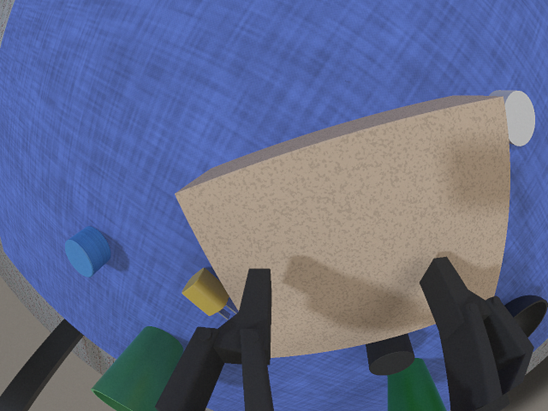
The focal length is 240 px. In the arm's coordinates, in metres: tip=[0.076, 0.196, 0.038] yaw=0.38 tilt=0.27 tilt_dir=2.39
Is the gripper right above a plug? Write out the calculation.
Plug: pixel (208, 294)
Where the gripper would land: (352, 264)
Gap right in the picture ≈ -0.091 m
Gap up in the picture ≈ -0.054 m
Picture right, in the arm's axes = (cos(yaw), sin(yaw)) = (cos(0.38), sin(0.38)) = (0.929, 0.371)
Picture up, in the arm's axes = (-sin(yaw), cos(yaw)) = (-0.371, 0.929)
Move = gap right * picture right + gap up * picture up = -0.091 * (0.929, 0.371) + (-0.054) * (-0.371, 0.929) = (-0.065, -0.084) m
Target = tip + move = (0.076, 0.196) + (-0.065, -0.084) = (0.011, 0.112) m
Length of the move = sqrt((-0.065)^2 + (-0.084)^2) = 0.106 m
Lined up (within 0.02 m)? 0.106 >= 0.02, so no
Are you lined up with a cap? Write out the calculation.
Cap: pixel (518, 116)
Where the gripper would land: (352, 264)
Gap right in the picture ≈ 0.113 m
Gap up in the picture ≈ 0.081 m
Picture right, in the arm's axes = (cos(yaw), sin(yaw)) = (cos(0.38), sin(0.38)) = (0.929, 0.371)
Picture up, in the arm's axes = (-sin(yaw), cos(yaw)) = (-0.371, 0.929)
Move = gap right * picture right + gap up * picture up = 0.113 * (0.929, 0.371) + 0.081 * (-0.371, 0.929) = (0.075, 0.117) m
Target = tip + move = (0.076, 0.196) + (0.075, 0.117) = (0.151, 0.313) m
Length of the move = sqrt(0.075^2 + 0.117^2) = 0.139 m
Lined up (within 0.02 m)? 0.139 >= 0.02, so no
